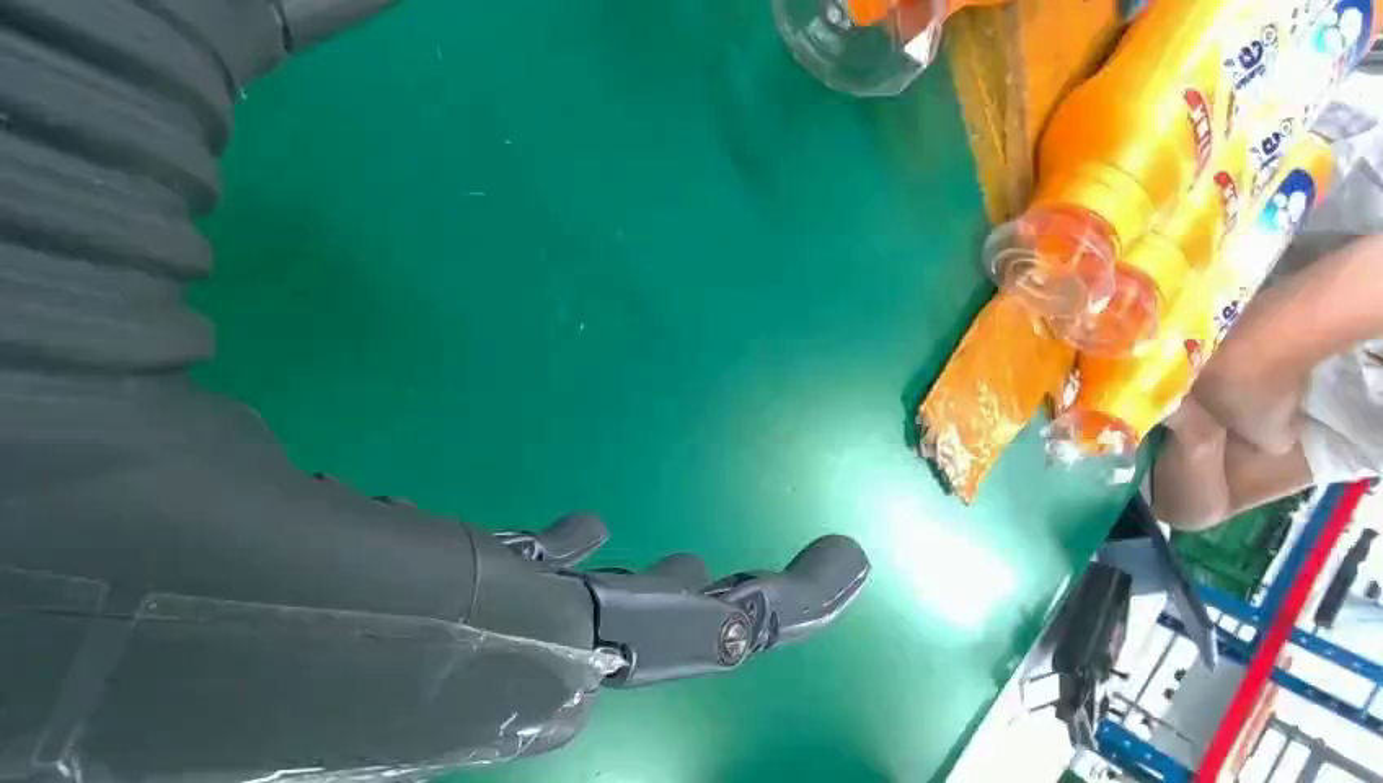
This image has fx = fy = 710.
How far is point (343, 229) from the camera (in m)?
0.182
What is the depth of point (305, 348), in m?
0.187
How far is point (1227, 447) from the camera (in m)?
0.751
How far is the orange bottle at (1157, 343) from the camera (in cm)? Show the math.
Physical size ≈ 29.2 cm
Edges: (1067, 460), (1318, 139)
Apparent size = √((1318 - 1067)² + (460 - 139)²) = 407 px
Depth = focal length · physical size / apparent size = 710 · 29.2 / 407 = 50.9 cm
